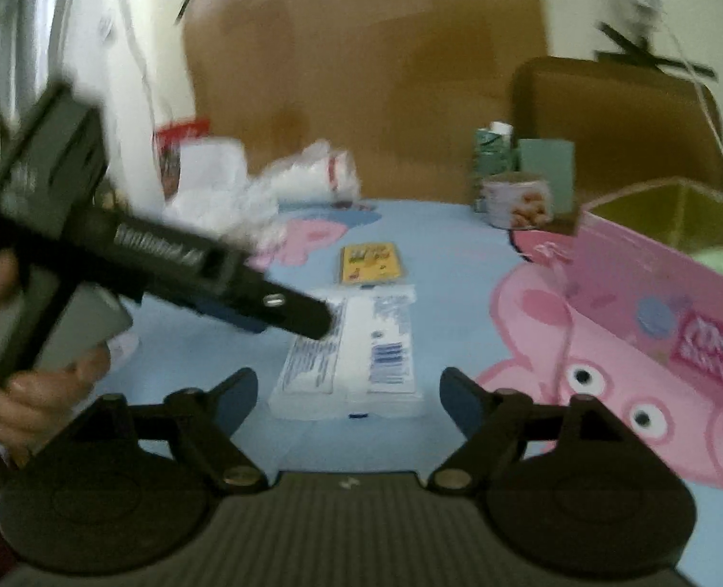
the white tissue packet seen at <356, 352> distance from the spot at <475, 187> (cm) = 36.6
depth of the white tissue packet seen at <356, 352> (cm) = 22.0
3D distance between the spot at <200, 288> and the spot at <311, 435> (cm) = 9.3
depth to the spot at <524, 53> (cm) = 40.2
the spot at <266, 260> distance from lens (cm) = 37.4
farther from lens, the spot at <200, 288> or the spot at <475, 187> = spot at <475, 187>
